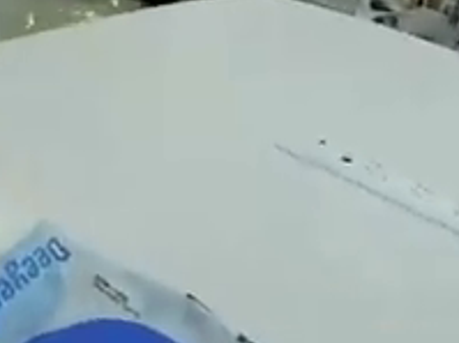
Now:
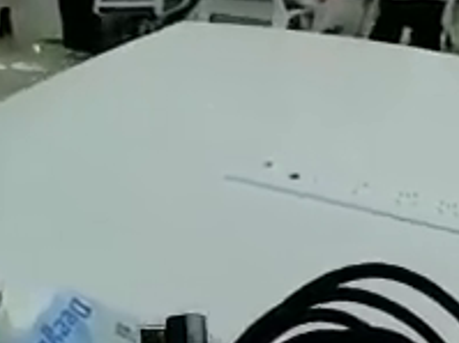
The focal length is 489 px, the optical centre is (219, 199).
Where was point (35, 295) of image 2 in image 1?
[19, 222]
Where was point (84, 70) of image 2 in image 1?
[146, 15]
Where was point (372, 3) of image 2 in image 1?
[457, 24]
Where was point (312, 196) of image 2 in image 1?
[362, 186]
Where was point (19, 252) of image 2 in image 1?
[21, 176]
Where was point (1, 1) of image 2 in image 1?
out of view
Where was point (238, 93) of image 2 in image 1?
[305, 68]
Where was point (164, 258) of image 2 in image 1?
[178, 217]
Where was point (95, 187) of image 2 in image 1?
[125, 127]
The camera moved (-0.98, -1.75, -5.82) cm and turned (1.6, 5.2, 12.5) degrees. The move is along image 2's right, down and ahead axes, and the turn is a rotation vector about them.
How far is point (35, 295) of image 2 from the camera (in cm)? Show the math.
In image 1: (19, 222)
Lens distortion: too large to triangulate
Depth by eye ≈ 35.7 cm
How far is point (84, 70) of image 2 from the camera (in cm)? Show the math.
In image 1: (146, 15)
Lens distortion: too large to triangulate
Depth by eye ≈ 84.6 cm
